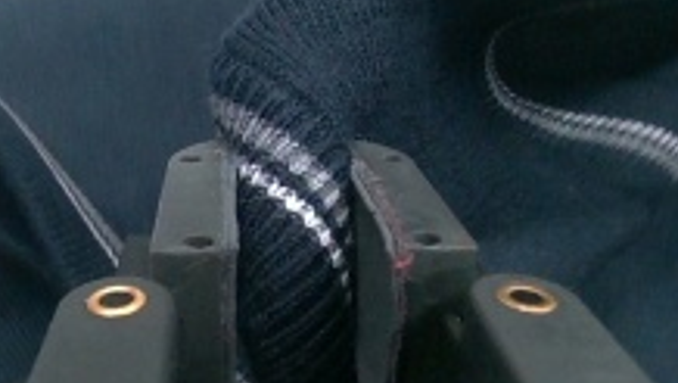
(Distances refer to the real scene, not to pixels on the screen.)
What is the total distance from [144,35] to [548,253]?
0.133 metres

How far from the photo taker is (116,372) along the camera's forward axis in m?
0.063

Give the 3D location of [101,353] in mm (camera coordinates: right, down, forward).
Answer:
(-24, 17, 66)

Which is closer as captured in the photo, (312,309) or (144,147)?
(312,309)

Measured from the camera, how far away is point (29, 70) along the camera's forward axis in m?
0.189

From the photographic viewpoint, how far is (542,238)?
17.9 cm

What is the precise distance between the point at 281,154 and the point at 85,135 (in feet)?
0.311

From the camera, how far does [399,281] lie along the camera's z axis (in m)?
0.087

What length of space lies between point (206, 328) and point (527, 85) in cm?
12.8

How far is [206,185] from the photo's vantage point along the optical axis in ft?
0.336

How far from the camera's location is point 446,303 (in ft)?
0.292

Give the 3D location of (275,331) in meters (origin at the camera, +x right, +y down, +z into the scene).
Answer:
(-0.010, 0.021, 0.100)

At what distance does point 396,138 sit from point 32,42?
11.4cm

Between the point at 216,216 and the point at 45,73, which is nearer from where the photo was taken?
the point at 216,216

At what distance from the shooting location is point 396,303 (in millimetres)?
88

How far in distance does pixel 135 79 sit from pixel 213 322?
13.1cm

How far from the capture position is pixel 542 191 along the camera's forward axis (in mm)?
182

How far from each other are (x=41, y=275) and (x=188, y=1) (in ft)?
0.367

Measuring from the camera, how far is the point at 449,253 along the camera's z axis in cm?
8.8

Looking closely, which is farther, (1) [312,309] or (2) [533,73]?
(2) [533,73]

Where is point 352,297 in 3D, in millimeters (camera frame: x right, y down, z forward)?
(2, 16, 103)
